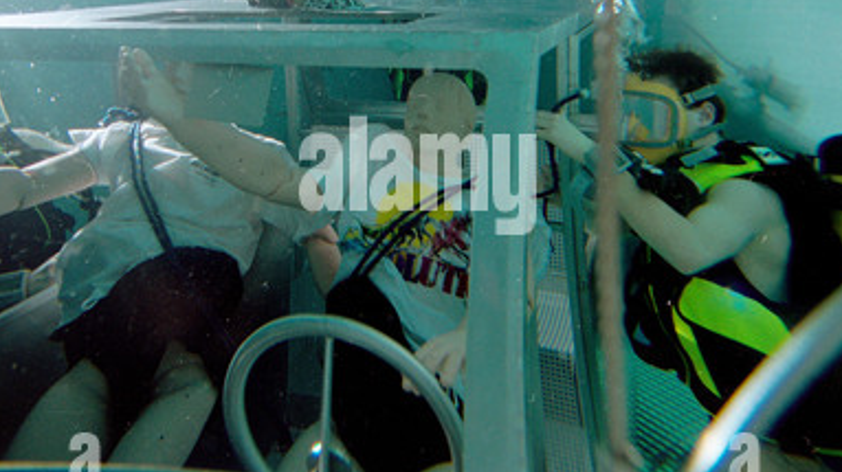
When you look at this picture and think about how far things are from the camera, which would you say is nearer, the diver wearing scuba mask at (726, 253) or the scuba mask at (658, 117)?
the diver wearing scuba mask
check: width of the person in white shirt at (396, 273) < 0.99 m? Reply YES or NO.
YES
Before the grasp: does the scuba mask at (658, 117) fit within a 0.1 m grip aperture? Reply YES or NO.
NO
Where along the depth axis is the yellow and black scuba vest at (739, 312), counting from the camera? (Unit: m)
about 1.24 m
